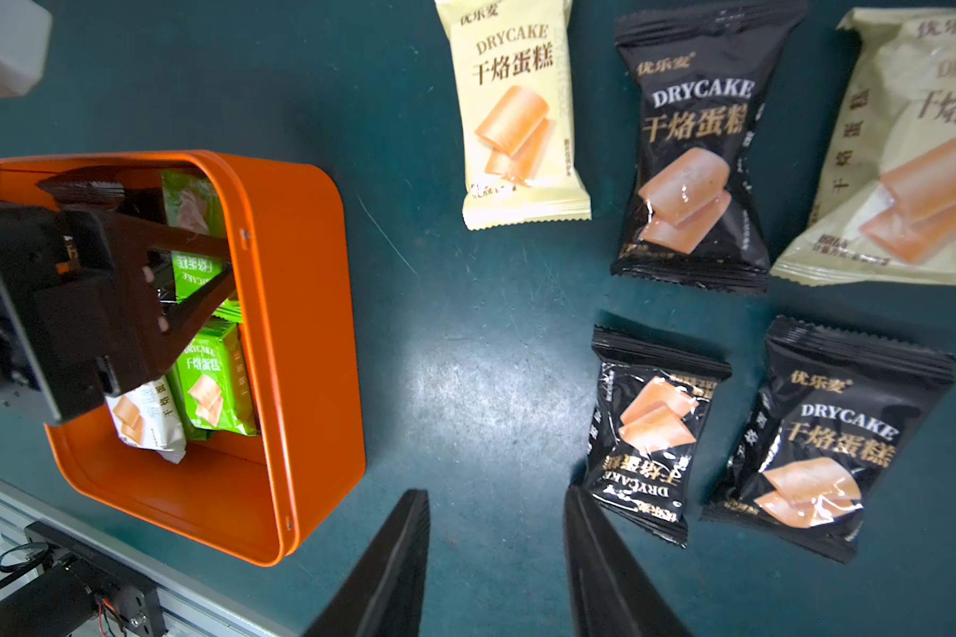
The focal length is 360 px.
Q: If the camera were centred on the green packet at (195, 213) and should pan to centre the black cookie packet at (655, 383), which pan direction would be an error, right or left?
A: left
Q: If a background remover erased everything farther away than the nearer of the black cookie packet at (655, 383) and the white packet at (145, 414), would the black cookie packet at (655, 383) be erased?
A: no
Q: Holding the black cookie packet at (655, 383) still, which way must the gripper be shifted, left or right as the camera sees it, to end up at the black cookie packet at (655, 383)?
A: right
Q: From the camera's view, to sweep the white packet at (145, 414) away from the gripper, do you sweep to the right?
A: no
